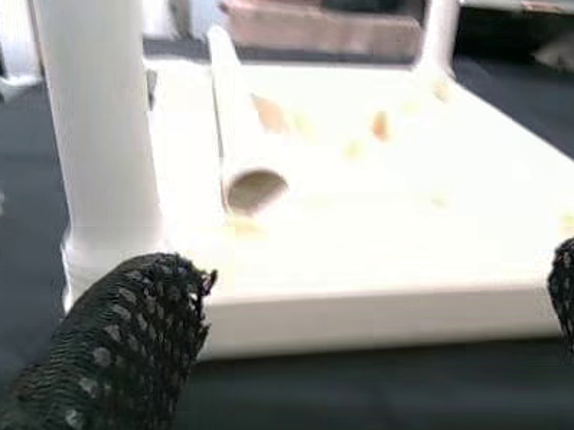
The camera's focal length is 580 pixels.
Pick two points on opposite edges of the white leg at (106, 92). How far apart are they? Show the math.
True size ≈ 3.1 cm
Edge pixels: (51, 100), (146, 87)
Size in pixels = √((146 - 51)² + (100 - 87)²) = 96 px
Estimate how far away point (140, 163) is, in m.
0.21
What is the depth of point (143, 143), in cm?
20.9
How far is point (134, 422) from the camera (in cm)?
7.1
